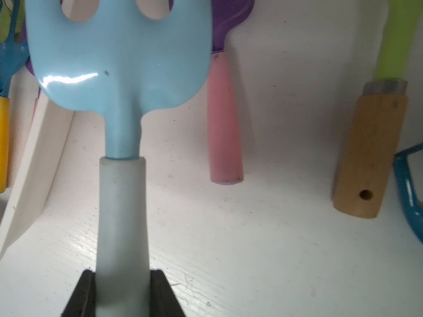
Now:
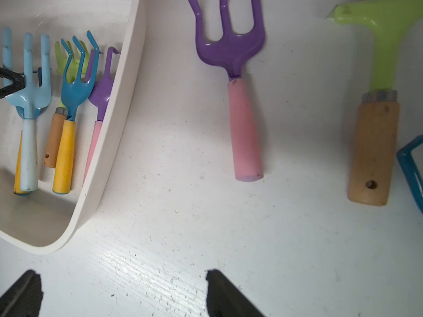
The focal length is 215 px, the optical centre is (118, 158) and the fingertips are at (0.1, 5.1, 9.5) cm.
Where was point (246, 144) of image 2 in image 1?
[225, 138]
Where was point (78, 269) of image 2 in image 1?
[19, 284]
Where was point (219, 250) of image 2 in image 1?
[187, 262]
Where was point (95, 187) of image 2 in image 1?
[33, 191]
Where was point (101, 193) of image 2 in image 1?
[45, 193]
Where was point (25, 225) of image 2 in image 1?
out of view
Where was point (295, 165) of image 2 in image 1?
[279, 165]
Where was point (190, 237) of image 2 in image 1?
[154, 246]
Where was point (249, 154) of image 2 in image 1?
[228, 151]
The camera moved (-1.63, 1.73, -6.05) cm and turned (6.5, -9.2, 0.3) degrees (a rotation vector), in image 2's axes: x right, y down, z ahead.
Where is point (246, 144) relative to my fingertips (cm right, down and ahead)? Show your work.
Same point in image 1: (225, 138)
Lens distortion: small
With the camera's turn undone = (225, 138) rotated by (-6.5, 9.2, -0.3) degrees = (272, 161)
Parallax in x = 272 - 246 = 26 px
Pixels from centre = 272 - 118 = 154 px
Depth = (focal length · move right - pixels from centre · move ahead) / parallax = (215 · (-1.63) - 154 · (-6.05)) / 26 = (-350.45 - (-931.7)) / 26 = 581.25 / 26 = 22.4 cm
Right of the camera = (x - centre x) · depth / focal length = (246 - 118) · 22.4 / 215 = 13.3 cm
Down from the camera = (y - centre y) · depth / focal length = (144 - 158) · 22.4 / 215 = -1.5 cm
Offset = (right, down, depth) - fingertips = (13.3, -1.5, 22.4) - (0.1, 5.1, 9.5) = (13.2, -6.6, 12.9) cm
Would the fingertips close on that exact spot? no
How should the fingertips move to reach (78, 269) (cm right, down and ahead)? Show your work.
Same point in image 1: (19, 284)
Lens distortion: small
With the camera's turn undone = (19, 284) rotated by (-6.5, 9.2, -0.3) degrees = (53, 311)
Parallax in y = 311 - 269 = 42 px
Pixels from centre = 311 - 158 = 153 px
Depth = (focal length · move down - pixels from centre · move ahead) / parallax = (215 · 1.73 - 153 · (-6.05)) / 42 = (371.95 - (-925.65)) / 42 = 1297.6 / 42 = 30.9 cm
Right of the camera ≈ -5.8 cm
Down from the camera ≈ 14.9 cm
Offset = (right, down, depth) - fingertips = (-5.8, 14.9, 30.9) - (0.1, 5.1, 9.5) = (-5.9, 9.8, 21.4) cm
Would the fingertips close on that exact spot? no
